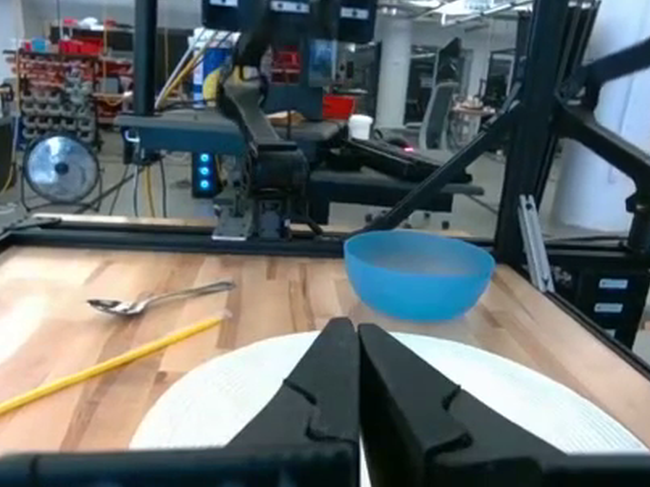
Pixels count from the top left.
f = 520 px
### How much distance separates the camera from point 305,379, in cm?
7.7 cm

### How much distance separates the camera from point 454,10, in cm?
452.5 cm

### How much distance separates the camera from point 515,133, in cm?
76.9 cm

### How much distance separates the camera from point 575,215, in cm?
391.6 cm

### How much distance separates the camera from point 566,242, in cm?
90.5 cm

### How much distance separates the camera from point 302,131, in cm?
112.2 cm

